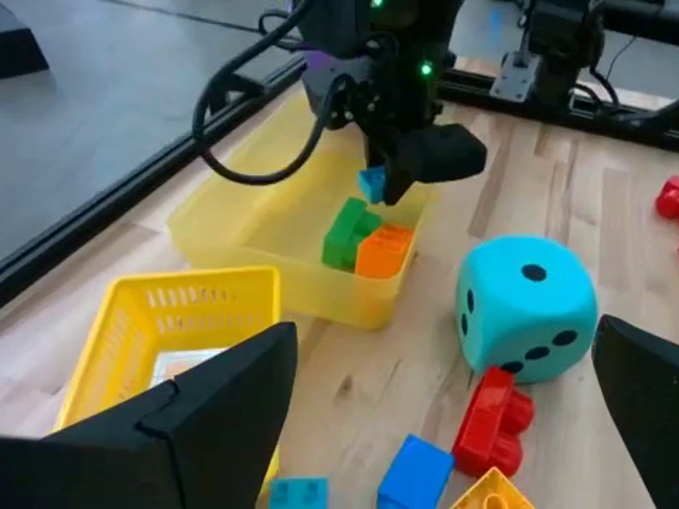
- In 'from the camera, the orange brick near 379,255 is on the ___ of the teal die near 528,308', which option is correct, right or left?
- Left.
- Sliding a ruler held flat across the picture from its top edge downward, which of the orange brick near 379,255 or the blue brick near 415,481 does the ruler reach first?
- The orange brick.
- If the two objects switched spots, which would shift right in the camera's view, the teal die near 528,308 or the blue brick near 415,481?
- The blue brick.
